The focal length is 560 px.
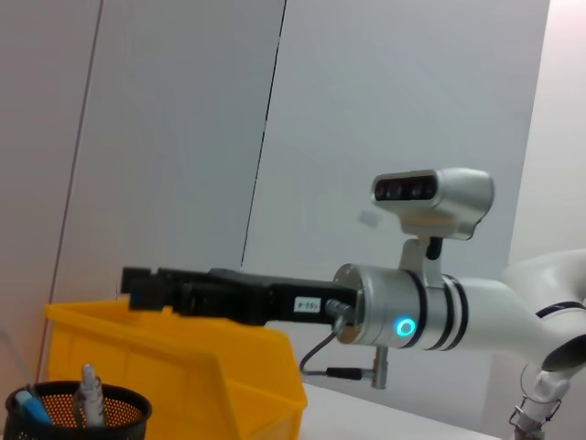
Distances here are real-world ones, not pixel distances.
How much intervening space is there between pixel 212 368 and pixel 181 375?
3.1 cm

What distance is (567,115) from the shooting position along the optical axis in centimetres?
216.1

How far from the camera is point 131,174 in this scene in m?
0.618

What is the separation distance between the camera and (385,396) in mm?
819

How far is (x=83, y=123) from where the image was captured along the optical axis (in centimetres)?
54.3

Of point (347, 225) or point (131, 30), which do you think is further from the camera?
point (347, 225)

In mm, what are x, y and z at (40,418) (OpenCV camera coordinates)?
(-130, 103, 297)

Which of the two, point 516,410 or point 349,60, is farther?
point 516,410

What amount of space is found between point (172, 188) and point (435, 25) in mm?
457

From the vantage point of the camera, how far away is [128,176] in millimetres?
614

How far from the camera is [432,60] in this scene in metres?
0.824

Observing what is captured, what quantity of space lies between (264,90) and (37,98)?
1.443 feet

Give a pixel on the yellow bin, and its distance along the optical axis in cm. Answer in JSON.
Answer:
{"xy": [184, 358], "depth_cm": 45.0}

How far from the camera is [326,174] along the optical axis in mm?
863

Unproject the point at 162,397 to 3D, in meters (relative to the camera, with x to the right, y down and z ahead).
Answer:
(-0.102, 0.143, 0.459)

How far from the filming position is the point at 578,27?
2182mm

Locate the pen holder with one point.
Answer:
(74, 413)

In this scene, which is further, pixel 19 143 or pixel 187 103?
pixel 187 103

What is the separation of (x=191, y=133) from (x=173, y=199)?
0.289ft
